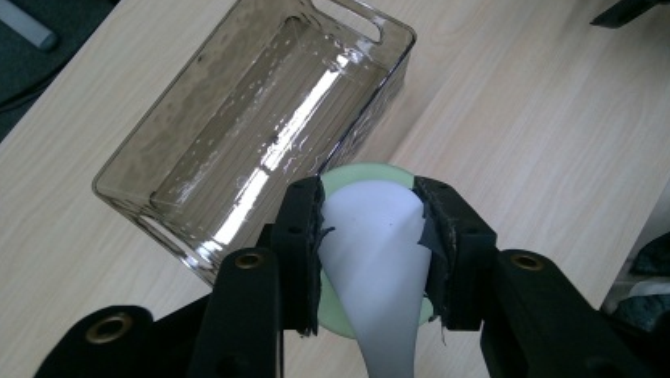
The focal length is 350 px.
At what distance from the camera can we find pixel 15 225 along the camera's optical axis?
1.206 feet

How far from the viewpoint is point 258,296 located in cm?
6.2

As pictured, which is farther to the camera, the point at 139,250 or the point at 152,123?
the point at 139,250

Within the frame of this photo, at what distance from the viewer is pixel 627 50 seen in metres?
0.350

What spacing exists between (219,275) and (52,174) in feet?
1.375

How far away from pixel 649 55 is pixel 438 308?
1.387 feet

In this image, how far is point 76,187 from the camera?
1.214 ft

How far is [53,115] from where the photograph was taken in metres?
0.390

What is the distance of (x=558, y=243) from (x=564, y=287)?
0.998 feet

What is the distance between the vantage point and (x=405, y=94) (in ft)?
1.174

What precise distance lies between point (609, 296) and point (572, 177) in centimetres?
11.8

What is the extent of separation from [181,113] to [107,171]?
0.264ft

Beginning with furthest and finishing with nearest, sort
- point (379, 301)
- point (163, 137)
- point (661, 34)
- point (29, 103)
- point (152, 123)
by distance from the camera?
1. point (29, 103)
2. point (661, 34)
3. point (163, 137)
4. point (152, 123)
5. point (379, 301)

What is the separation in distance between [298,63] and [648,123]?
351 mm

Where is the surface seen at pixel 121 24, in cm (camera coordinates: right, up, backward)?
(-24.9, 19.2, -40.6)

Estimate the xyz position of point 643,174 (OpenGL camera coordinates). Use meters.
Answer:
(0.290, 0.014, -0.324)

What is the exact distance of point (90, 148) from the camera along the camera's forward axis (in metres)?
0.377

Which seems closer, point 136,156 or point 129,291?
point 136,156

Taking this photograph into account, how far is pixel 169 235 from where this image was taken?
31.1 cm

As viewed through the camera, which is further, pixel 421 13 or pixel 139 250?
pixel 421 13

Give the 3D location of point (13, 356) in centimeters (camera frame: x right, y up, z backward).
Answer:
(-31.2, -16.3, -34.1)

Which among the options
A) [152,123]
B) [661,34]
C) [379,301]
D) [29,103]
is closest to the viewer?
[379,301]

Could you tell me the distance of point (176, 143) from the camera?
0.344 m
